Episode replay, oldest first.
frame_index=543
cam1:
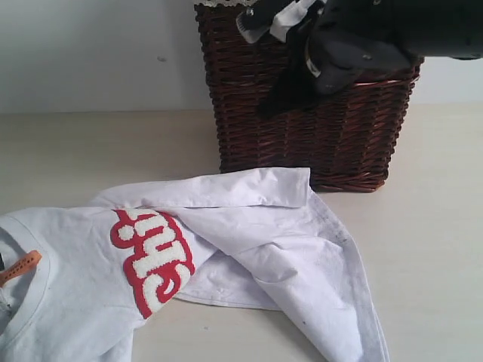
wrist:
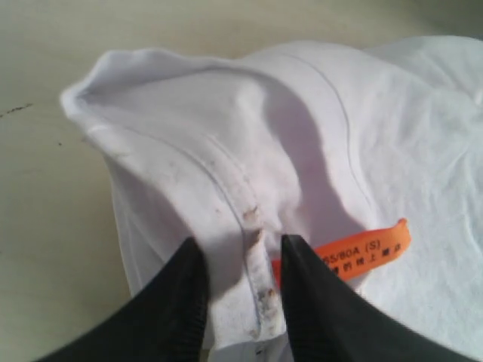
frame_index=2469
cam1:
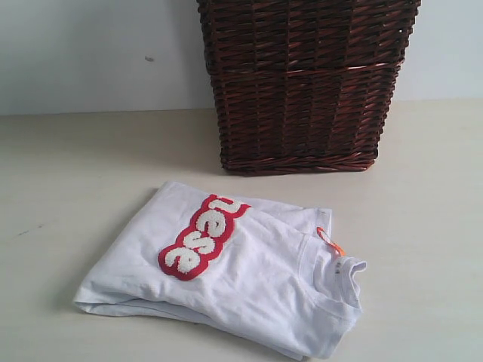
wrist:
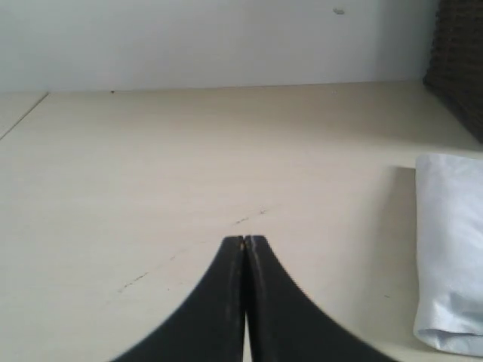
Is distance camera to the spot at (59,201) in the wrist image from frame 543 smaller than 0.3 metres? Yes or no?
yes
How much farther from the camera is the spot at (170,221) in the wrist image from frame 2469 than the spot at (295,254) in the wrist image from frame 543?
0.289 metres
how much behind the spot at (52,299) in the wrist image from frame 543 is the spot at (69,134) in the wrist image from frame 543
0.032 metres
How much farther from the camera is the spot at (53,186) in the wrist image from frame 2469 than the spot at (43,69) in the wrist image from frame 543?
0.210 metres
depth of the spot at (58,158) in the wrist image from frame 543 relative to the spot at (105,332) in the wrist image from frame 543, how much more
0.157 metres
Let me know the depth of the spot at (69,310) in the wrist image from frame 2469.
0.308 metres
